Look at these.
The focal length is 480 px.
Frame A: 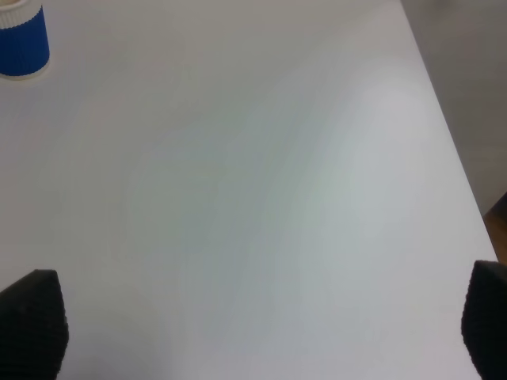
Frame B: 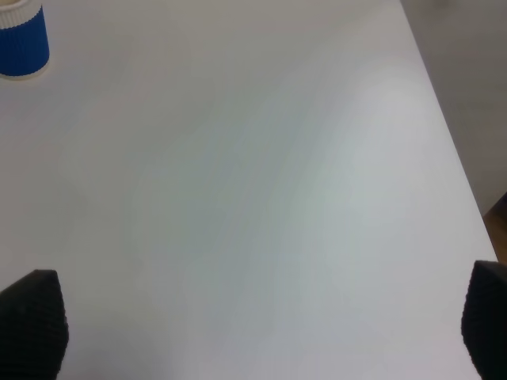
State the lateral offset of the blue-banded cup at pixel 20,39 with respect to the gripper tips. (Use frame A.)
left: 18.4 cm
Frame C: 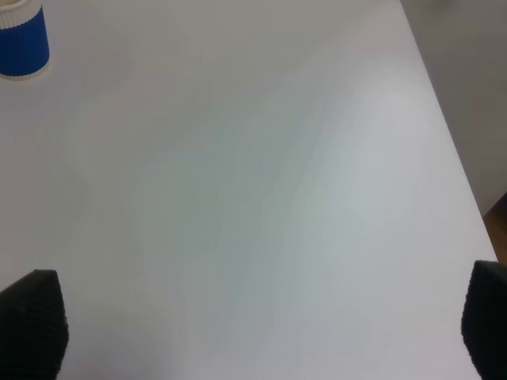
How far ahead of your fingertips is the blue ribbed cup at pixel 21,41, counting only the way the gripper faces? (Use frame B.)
29.7 cm
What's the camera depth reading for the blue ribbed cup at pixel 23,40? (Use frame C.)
37.9 cm
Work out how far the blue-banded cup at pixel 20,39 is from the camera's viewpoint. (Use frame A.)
37.6 cm
